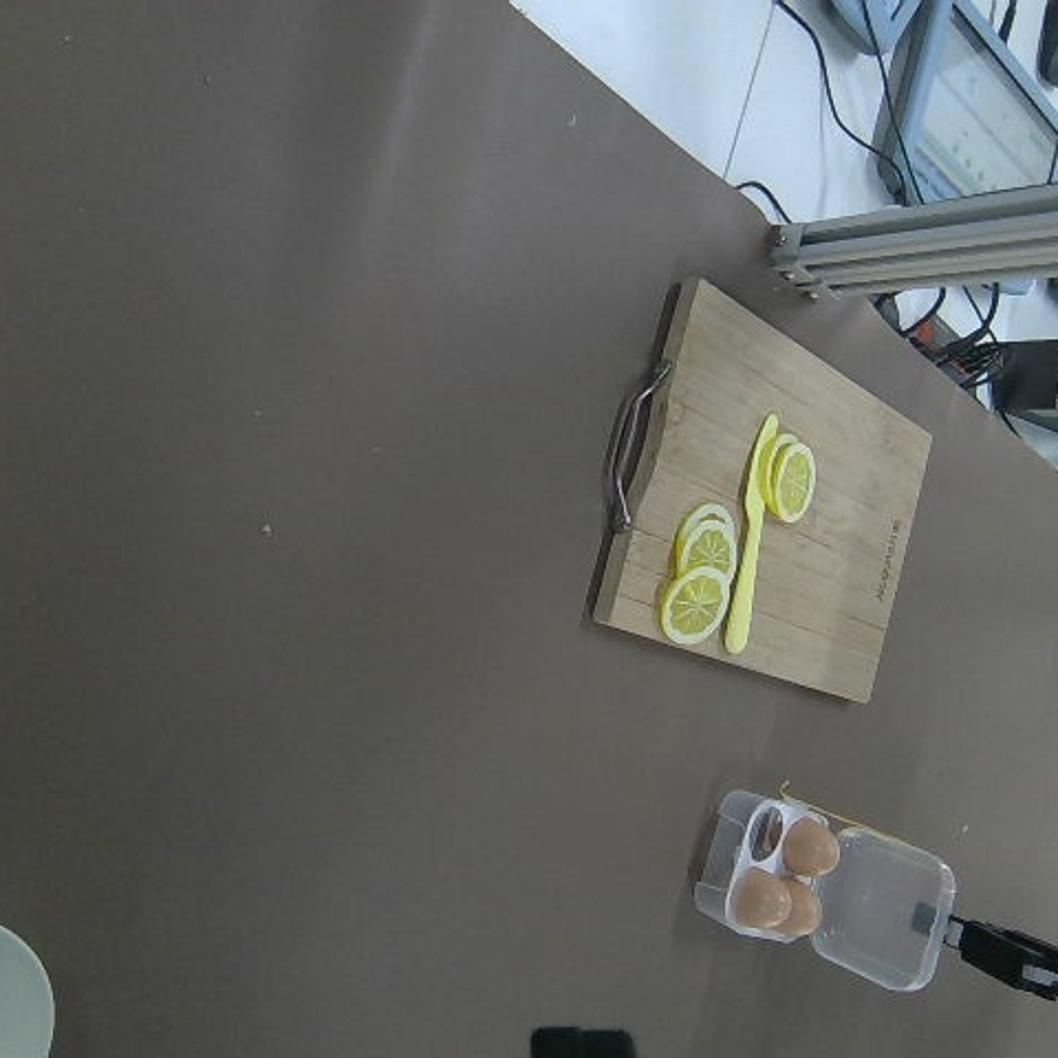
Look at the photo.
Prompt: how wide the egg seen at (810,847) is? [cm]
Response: 4.1 cm.

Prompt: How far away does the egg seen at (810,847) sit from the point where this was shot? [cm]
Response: 77.3 cm.

